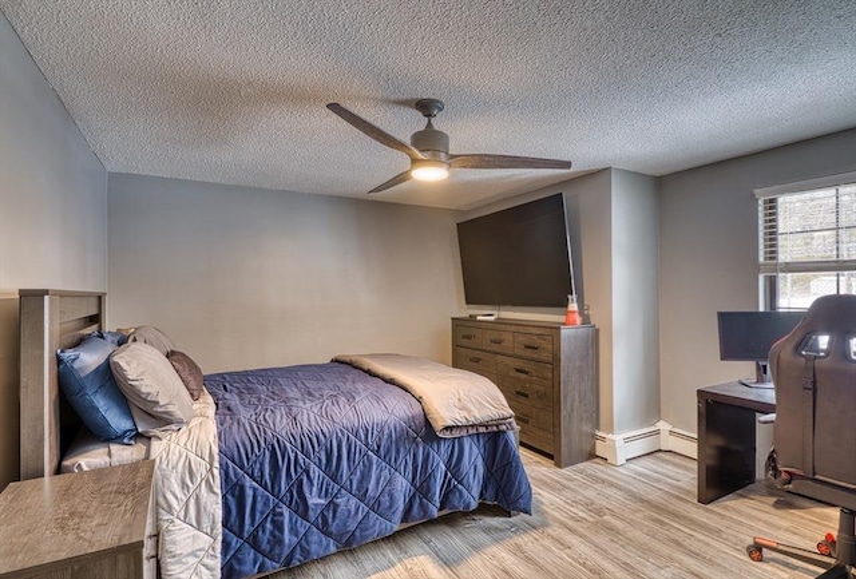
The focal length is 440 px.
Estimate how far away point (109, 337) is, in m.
2.176
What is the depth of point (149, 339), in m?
2.455
